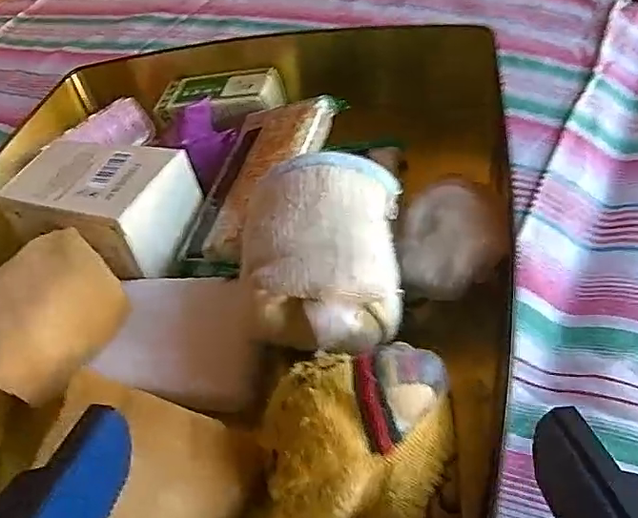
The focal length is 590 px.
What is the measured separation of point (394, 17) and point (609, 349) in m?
0.30

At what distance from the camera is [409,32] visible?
0.972 ft

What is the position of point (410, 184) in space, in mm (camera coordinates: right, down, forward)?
(46, -37, 292)

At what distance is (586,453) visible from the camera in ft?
0.30

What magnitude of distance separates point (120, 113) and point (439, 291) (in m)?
0.23

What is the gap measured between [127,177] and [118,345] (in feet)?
0.25

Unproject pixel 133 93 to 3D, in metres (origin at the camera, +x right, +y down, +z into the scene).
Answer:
(-0.121, -0.108, 0.360)

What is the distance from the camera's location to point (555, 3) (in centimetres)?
39.3

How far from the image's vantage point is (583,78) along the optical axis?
0.32m

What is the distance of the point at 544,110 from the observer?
309 mm

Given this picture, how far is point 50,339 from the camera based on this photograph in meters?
0.19

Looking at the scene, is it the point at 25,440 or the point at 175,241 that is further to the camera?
the point at 175,241

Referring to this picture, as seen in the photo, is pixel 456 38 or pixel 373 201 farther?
pixel 456 38

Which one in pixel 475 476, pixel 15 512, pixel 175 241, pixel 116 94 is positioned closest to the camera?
pixel 15 512

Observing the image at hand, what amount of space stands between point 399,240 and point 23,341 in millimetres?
147

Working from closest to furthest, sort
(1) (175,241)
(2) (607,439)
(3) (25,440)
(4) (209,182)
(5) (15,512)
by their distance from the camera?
(5) (15,512) → (2) (607,439) → (3) (25,440) → (1) (175,241) → (4) (209,182)

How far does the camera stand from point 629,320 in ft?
0.71

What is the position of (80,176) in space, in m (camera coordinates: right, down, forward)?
(-0.114, -0.039, 0.263)

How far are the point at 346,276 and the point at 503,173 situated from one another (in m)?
0.08

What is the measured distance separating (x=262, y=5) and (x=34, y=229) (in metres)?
0.30

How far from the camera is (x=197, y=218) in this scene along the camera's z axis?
268mm

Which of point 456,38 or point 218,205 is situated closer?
point 218,205

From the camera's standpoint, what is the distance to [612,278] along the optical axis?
0.23 m
